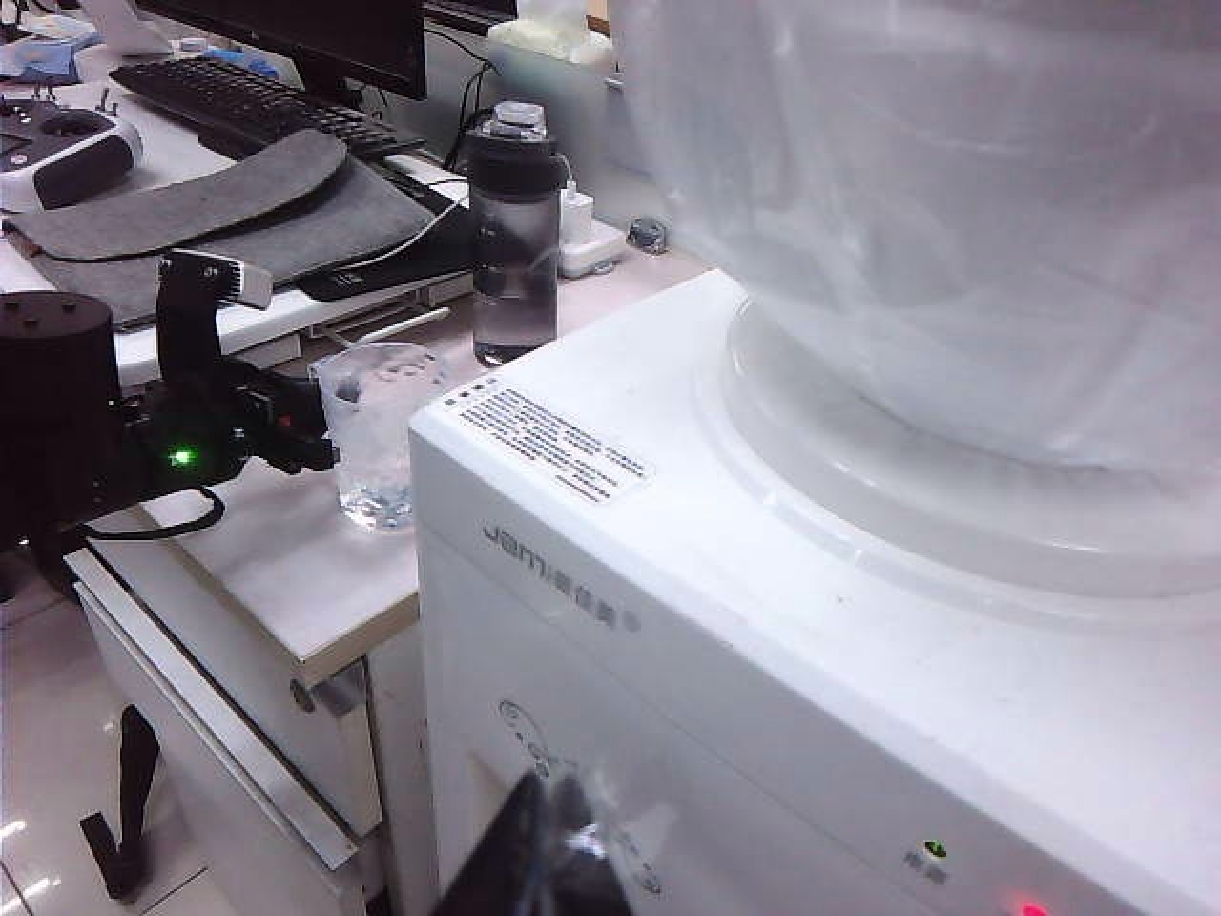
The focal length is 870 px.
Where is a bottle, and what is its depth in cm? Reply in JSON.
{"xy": [519, 172], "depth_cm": 63.2}
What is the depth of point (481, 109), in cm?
101.2
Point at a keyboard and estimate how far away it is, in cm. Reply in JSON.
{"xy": [243, 109], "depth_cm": 95.9}
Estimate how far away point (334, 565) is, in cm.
52.9
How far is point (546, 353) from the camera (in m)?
0.33
